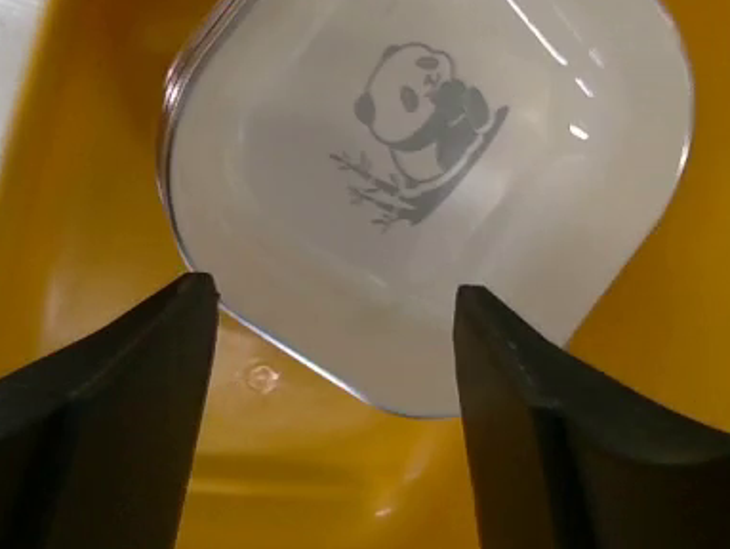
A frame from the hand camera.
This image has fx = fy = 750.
In camera coordinates, the cream plate at column 427, row 119 has a depth of 23.8 centimetres.
The depth of pixel column 361, row 206 is 24.0 centimetres.
Between pixel column 233, row 483 and pixel column 666, row 46, the more distant from the lens is pixel column 233, row 483.
Judging by eye, pixel column 725, row 351 is 22.9 centimetres from the camera.
The distance from the camera to pixel column 244, row 203 is 21.5 centimetres.
From the viewpoint of this photo, pixel column 696, row 159 is 24.4 centimetres away.
The actual distance between pixel column 666, row 46 and pixel column 361, row 206 is close to 10.6 centimetres.
Pixel column 725, row 351 lies at a distance from the cream plate at column 427, row 119 of about 11.6 centimetres.
